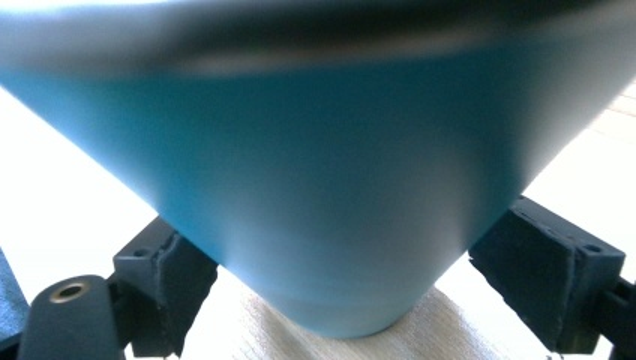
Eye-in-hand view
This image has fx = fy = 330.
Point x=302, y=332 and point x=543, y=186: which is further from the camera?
point x=543, y=186
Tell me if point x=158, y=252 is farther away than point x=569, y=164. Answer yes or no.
no
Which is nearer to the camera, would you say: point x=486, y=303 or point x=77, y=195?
point x=486, y=303
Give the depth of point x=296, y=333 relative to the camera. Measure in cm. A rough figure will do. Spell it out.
eleven centimetres
